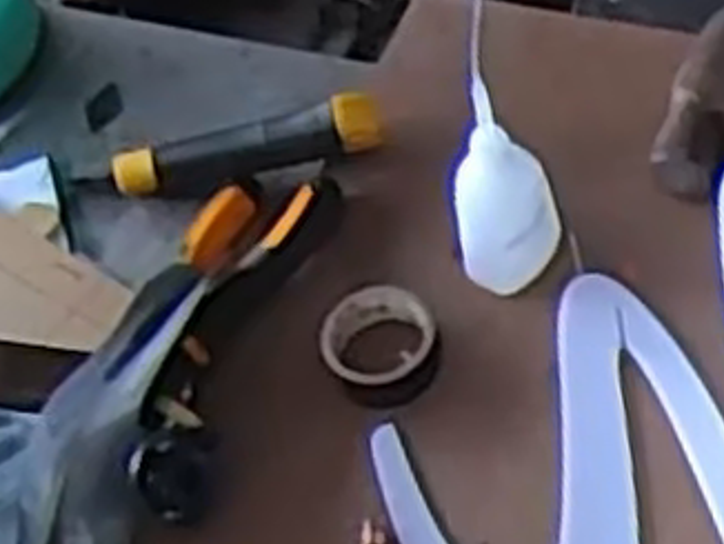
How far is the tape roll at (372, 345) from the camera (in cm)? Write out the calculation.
Edges: (379, 284), (379, 407)
Real size ≈ 4.8 cm
Apparent size = 407 - 284 = 123 px
Focal length ≈ 1610 px
Distance = focal length · real size / apparent size = 1610 · 4.8 / 123 = 62.8 cm
